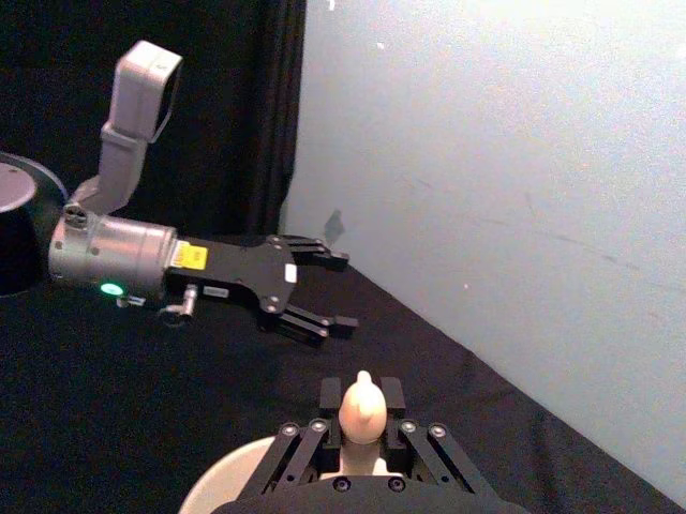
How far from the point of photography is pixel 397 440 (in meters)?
0.134

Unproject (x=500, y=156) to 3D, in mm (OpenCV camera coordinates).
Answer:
(190, -120, 503)

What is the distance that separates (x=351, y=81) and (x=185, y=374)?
1.882 ft

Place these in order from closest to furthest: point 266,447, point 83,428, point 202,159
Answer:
point 266,447 → point 83,428 → point 202,159

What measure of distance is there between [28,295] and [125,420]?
0.260 m

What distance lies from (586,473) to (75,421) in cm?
43.7

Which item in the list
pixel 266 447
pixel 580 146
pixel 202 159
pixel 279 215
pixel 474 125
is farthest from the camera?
pixel 279 215

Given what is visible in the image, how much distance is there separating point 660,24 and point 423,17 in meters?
0.315

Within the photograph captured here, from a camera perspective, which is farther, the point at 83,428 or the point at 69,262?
the point at 83,428

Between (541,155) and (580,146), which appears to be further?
(541,155)

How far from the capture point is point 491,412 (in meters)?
0.432

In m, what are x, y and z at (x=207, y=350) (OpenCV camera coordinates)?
(-0.143, 0.100, 0.453)

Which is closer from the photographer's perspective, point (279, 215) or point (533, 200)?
point (533, 200)

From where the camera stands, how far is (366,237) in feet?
2.421

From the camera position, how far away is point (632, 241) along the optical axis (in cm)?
38.7

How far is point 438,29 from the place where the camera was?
1.880 ft

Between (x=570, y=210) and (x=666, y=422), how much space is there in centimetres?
21.2

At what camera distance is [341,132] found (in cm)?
78.8

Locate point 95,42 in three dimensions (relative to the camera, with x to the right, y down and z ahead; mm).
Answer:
(-442, -388, 753)

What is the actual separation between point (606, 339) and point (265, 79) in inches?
30.77

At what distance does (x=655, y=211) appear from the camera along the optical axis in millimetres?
371

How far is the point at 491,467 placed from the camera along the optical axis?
36.3cm

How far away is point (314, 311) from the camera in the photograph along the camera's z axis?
0.581 metres
